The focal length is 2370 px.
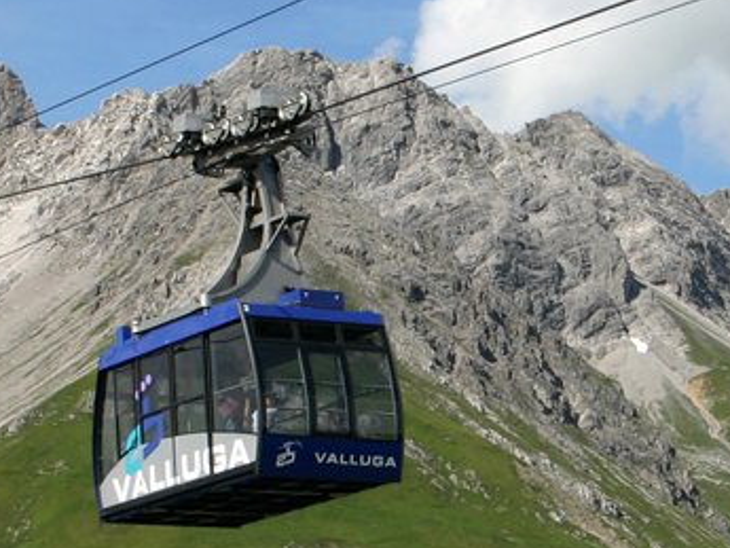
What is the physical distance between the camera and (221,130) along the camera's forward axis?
62508 millimetres

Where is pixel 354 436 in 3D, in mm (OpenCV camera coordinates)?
(-279, 4287, 62409)

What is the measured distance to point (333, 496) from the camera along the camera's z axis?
64606 millimetres

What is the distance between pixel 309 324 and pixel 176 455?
5.08 metres

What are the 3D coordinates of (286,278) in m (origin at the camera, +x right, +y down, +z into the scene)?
(-2.15, 0.12, 65.24)

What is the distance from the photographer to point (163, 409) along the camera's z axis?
211ft

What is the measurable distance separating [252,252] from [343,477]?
7349mm

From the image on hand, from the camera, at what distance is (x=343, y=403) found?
6262 cm

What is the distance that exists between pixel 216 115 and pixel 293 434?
8.63 metres

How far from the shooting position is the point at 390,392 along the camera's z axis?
63.4 metres

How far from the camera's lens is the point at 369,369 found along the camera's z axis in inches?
2506

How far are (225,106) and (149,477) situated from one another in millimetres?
10429

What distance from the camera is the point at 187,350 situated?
63577mm

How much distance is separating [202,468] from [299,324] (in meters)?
4.59

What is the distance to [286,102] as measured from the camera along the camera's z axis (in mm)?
60892

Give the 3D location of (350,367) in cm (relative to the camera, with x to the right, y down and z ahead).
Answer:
(-39, 248, 6321)

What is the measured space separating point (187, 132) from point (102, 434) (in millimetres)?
10431

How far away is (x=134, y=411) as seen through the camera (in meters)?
65.9
